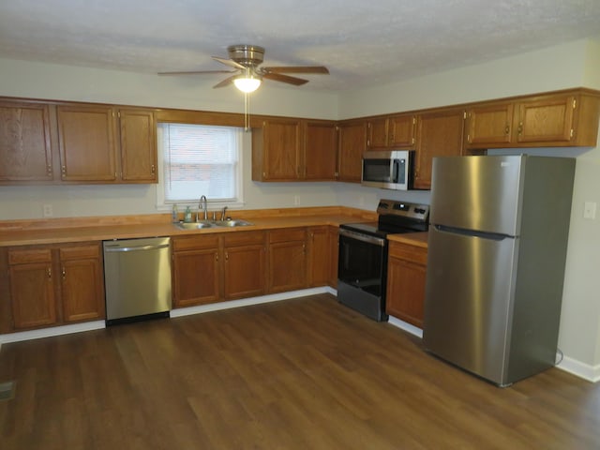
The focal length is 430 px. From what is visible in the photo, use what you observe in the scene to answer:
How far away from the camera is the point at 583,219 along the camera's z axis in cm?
320

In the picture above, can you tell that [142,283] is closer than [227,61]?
No

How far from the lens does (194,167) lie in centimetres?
490

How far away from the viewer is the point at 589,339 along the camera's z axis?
3.23m

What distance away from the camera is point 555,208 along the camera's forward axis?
3.12 m

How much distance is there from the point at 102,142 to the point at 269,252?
2.02m

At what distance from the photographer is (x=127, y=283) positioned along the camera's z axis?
407 cm

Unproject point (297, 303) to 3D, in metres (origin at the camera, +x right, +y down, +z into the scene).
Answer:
(-0.03, 0.89, 4.88)

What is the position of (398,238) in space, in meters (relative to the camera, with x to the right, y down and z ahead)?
(0.93, 0.13, 4.02)

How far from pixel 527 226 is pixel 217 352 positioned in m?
2.59

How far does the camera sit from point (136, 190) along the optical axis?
15.0 ft

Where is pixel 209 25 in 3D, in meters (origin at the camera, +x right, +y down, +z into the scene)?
(-0.59, -1.29, 2.78)

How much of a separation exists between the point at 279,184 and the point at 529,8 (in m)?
3.46

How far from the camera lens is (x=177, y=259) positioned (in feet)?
14.0

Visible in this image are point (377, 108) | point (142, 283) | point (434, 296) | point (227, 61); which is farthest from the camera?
point (377, 108)

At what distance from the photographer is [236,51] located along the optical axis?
3.17 m

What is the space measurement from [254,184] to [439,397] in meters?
3.22

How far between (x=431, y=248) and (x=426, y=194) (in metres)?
1.18

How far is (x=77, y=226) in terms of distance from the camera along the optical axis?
4293 millimetres

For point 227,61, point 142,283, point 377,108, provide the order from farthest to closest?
point 377,108 > point 142,283 > point 227,61

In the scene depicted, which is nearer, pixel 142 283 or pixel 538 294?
pixel 538 294

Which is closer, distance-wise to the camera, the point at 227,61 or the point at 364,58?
the point at 227,61

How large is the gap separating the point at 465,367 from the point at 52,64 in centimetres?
444
